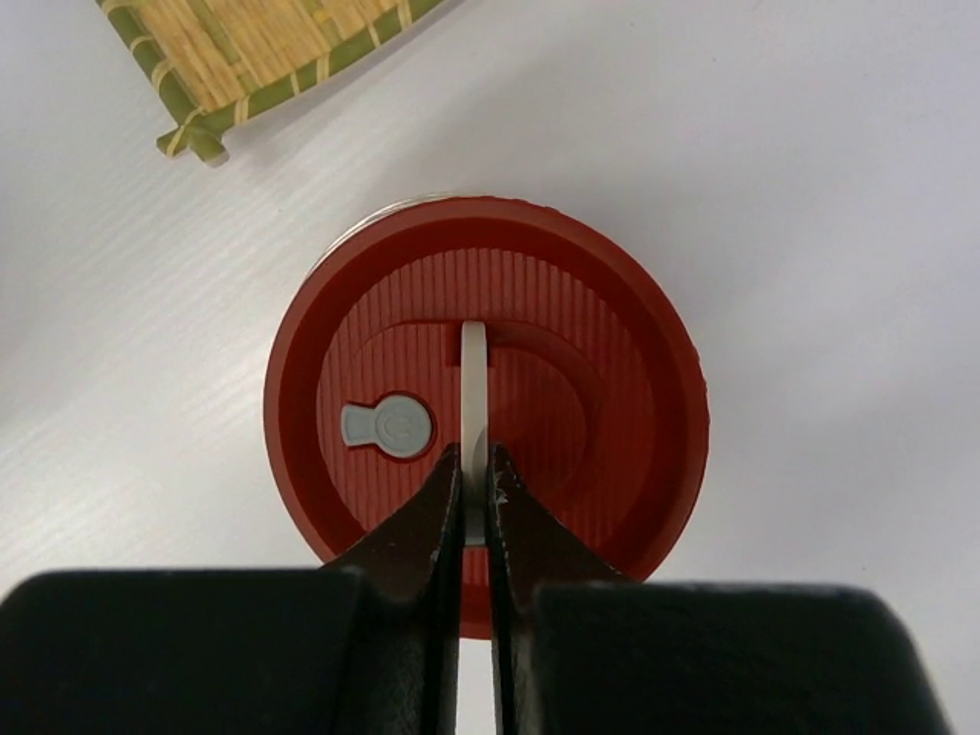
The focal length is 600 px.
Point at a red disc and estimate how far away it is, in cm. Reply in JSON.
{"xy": [597, 383], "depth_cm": 14.8}
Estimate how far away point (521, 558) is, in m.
0.081
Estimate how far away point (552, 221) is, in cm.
14.1
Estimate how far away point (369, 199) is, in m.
0.233
